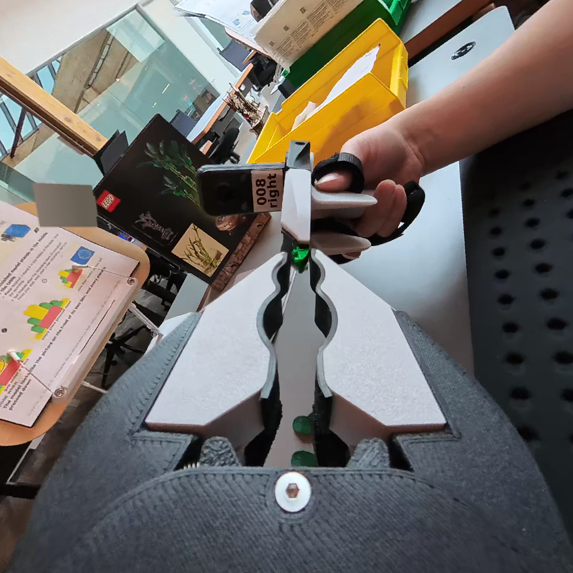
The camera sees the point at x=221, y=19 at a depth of 1146 millimetres.
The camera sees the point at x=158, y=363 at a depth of 81 millimetres.
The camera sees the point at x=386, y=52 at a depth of 533 millimetres.
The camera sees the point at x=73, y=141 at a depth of 2852 millimetres.
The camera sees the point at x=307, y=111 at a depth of 575 millimetres.
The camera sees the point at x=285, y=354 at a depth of 370 millimetres.
